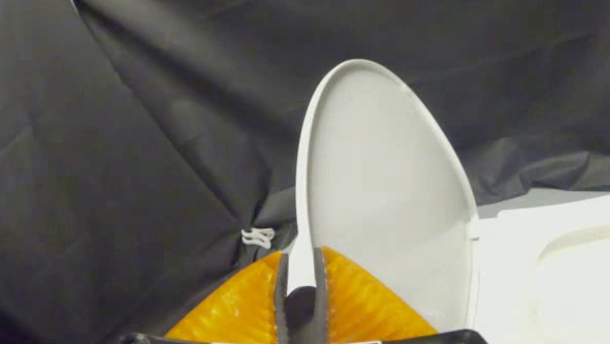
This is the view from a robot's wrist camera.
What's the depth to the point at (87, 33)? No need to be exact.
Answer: It's roughly 72 centimetres from the lens.
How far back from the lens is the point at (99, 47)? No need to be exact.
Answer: Roughly 78 centimetres.
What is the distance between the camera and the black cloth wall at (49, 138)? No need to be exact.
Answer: It's 70 centimetres away.
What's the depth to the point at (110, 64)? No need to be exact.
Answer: 83 centimetres or so.
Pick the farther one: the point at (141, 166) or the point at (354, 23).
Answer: Looks like the point at (141, 166).
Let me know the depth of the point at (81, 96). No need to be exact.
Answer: Approximately 76 centimetres.
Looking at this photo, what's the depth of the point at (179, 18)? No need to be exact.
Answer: It's 78 centimetres away.
